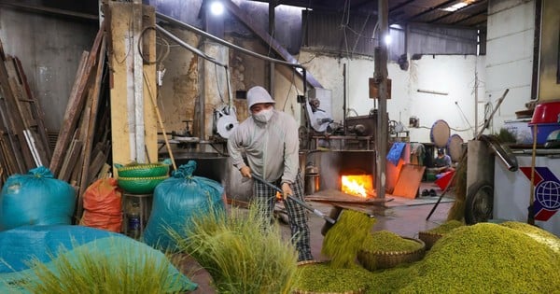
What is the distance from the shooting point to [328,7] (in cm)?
993

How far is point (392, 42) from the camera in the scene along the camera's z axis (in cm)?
1115

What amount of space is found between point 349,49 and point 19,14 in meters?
8.06

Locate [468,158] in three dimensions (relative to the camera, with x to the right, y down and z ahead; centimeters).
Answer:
(213, 13, 385)

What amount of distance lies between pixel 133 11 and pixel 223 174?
2449 millimetres

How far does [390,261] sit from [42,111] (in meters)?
5.89

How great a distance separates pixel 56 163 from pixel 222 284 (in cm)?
313

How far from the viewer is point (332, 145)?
7422 mm

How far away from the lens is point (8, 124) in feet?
13.2

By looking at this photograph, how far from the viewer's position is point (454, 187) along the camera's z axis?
418 centimetres

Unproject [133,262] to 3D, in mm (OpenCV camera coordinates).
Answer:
(-399, 314, 921)

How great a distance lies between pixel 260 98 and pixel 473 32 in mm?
11850

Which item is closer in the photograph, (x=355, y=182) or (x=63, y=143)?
(x=63, y=143)

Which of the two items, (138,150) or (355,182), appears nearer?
(138,150)

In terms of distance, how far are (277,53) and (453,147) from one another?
5.50 meters

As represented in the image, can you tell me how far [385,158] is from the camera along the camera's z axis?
5.34 metres

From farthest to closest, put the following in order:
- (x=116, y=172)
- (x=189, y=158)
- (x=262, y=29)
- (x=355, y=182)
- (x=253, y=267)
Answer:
(x=262, y=29), (x=355, y=182), (x=189, y=158), (x=116, y=172), (x=253, y=267)

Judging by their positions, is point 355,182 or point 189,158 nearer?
point 189,158

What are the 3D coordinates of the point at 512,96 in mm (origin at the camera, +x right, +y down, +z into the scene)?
(4271, -924, 6227)

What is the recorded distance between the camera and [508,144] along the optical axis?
367cm

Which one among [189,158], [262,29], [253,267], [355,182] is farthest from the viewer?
[262,29]

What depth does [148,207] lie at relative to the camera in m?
3.31

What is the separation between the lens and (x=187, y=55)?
8.18 m
